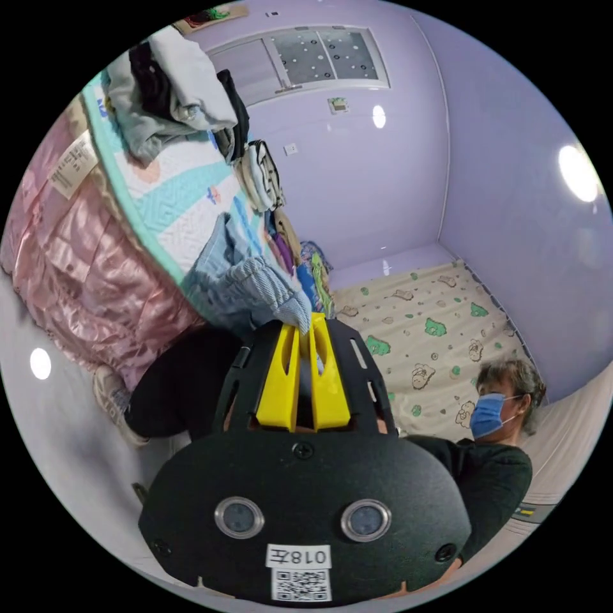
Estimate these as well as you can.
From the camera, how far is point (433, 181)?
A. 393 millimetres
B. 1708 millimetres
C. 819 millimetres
B
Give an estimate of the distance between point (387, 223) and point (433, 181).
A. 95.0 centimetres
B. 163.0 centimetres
A
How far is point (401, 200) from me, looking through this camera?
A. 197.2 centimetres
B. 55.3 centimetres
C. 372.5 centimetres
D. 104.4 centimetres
A
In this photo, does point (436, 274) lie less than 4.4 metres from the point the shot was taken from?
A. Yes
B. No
A
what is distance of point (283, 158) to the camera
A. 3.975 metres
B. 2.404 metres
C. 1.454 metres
C
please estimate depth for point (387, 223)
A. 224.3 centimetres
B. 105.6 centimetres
A
